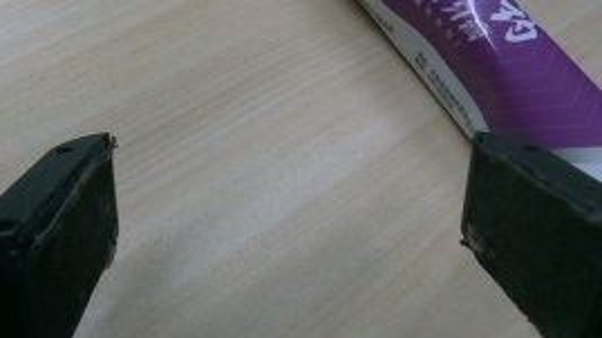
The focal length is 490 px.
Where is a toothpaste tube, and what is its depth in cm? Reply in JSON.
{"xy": [511, 88], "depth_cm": 12.1}
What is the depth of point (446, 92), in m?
0.142
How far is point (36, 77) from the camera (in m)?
0.142
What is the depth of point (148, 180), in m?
0.127
